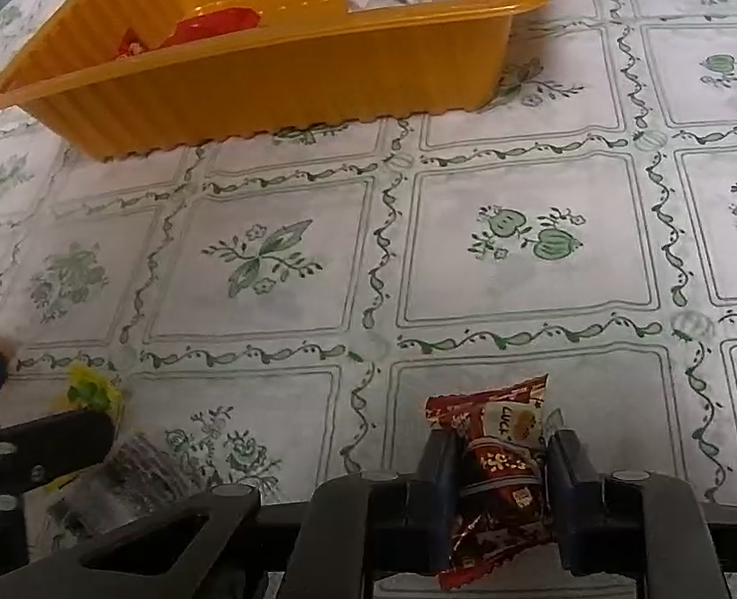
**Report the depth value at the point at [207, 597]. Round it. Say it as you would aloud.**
Seven centimetres.

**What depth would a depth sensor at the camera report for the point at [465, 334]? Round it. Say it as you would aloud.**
Twenty-one centimetres.

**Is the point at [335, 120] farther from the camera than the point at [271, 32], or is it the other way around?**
The point at [335, 120].

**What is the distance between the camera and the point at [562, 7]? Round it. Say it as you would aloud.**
Thirty-one centimetres.

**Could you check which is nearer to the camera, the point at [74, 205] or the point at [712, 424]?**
The point at [712, 424].

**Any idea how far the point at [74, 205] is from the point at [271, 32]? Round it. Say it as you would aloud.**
Fifteen centimetres.

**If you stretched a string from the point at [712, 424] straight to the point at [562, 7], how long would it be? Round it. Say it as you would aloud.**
Twenty-four centimetres.

